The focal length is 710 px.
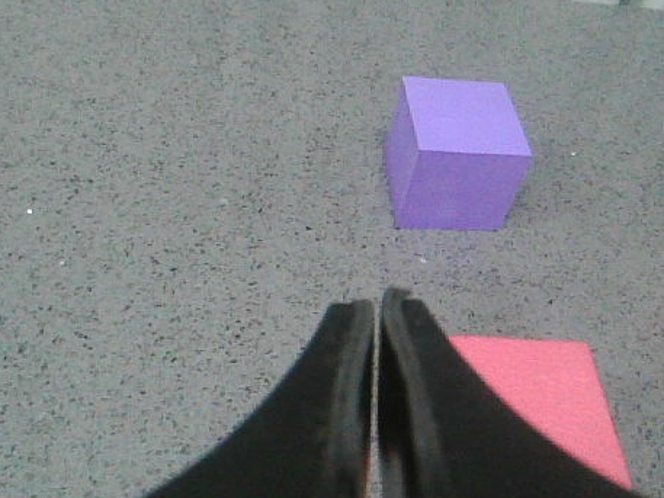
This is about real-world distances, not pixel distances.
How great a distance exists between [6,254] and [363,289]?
17.1cm

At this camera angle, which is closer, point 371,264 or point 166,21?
point 371,264

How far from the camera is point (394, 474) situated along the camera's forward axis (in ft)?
0.313

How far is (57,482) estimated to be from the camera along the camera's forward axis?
290 mm

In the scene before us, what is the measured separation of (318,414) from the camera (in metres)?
0.082

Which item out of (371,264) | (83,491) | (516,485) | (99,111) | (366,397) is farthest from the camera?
(99,111)

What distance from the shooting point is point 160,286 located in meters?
0.350

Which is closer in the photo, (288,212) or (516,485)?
(516,485)

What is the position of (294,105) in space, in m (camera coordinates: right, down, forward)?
(-0.024, -0.091, 0.448)

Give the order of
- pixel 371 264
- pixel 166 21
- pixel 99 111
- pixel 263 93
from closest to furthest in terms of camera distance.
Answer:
pixel 371 264 → pixel 99 111 → pixel 263 93 → pixel 166 21

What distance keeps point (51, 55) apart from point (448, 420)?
17.17 inches

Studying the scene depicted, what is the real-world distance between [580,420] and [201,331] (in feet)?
0.557

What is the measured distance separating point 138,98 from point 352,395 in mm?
382

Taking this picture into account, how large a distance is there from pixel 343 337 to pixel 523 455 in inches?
1.45

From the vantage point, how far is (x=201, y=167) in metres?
0.404

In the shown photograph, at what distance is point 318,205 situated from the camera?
0.397 meters

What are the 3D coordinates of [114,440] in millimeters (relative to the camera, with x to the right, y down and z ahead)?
(-87, 76, 302)

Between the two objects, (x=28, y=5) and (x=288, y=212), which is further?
(x=28, y=5)

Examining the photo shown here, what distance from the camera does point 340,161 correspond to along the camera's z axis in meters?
0.420

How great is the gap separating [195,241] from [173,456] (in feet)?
0.365

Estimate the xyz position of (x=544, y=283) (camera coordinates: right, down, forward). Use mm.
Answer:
(114, 19, 380)

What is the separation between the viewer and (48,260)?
352 mm

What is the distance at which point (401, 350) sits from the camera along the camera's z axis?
0.099 m
